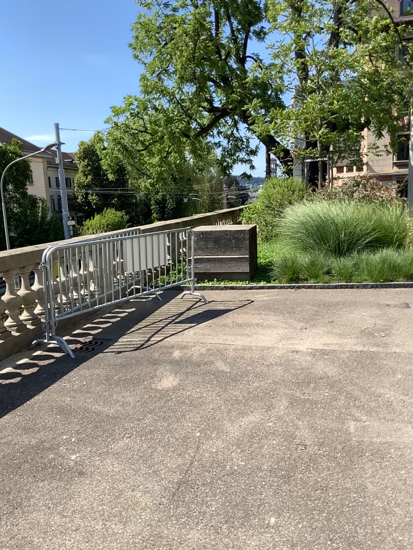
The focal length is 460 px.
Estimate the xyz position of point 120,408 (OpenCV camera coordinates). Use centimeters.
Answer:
(-64, 106, 346)

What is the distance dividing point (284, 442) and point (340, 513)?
677 mm

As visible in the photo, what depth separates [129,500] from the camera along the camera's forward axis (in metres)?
2.36

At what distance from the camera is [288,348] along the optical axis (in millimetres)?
4465

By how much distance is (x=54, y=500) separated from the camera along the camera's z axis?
2398 mm

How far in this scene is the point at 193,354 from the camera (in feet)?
14.9

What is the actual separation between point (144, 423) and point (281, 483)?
1145 millimetres

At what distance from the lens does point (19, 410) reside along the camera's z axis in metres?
3.54

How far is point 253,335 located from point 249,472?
2.50m

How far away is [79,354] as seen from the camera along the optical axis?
475 centimetres

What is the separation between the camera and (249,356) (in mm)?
4340

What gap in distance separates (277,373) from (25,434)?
78.7 inches

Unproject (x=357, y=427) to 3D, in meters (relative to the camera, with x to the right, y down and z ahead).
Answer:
(0.97, 1.01, 2.92)

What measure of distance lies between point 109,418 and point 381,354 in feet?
7.89

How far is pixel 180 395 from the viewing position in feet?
11.9

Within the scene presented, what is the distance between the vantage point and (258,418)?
10.3 feet

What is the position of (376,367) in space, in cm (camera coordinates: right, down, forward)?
(143, 82, 382)
